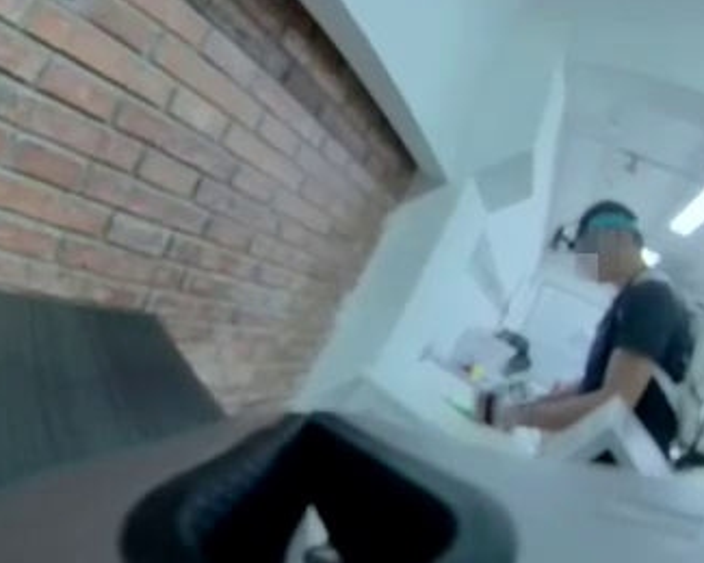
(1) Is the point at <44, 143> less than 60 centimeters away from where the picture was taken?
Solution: Yep
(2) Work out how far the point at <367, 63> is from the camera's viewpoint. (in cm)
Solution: Roughly 59.3 centimeters
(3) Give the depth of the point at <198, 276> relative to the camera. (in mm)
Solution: Roughly 613 millimeters
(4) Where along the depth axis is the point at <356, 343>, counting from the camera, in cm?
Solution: Roughly 110.9 centimeters
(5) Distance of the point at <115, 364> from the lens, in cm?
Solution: Roughly 37.8 centimeters
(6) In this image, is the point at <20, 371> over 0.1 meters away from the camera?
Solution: Yep
